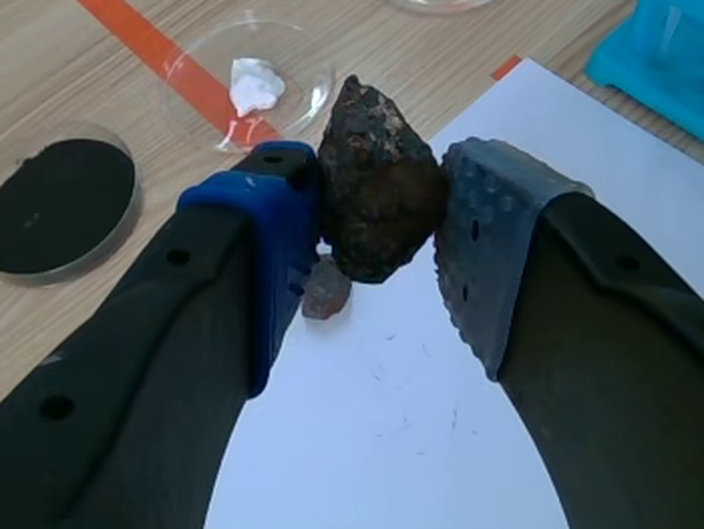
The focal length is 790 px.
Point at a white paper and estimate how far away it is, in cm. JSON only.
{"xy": [385, 481], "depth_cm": 29.2}
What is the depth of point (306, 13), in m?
0.44
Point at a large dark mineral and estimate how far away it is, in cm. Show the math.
Position in the image: (385, 190)
Edges: (321, 215), (418, 137)
Size in pixels = sqrt((418 - 321)^2 + (215 - 137)^2) = 124 px
Real size ≈ 2.1 cm
Distance from the camera = focal length * real size / size in pixels = 790 * 2.1 / 124 = 13.4 cm
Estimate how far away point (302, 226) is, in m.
0.13
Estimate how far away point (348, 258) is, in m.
0.14
